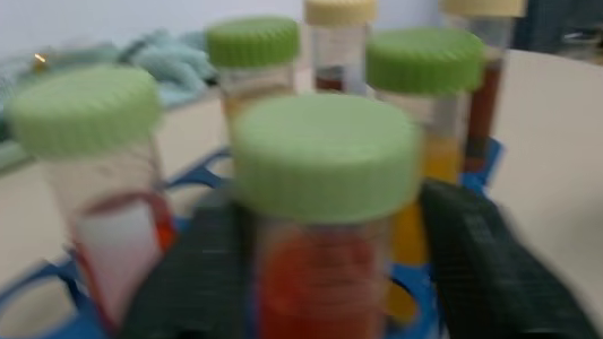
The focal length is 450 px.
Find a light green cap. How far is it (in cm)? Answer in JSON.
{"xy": [321, 158], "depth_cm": 7.7}
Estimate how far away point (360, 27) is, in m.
0.201
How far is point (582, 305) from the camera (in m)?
0.064
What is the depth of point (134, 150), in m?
0.111
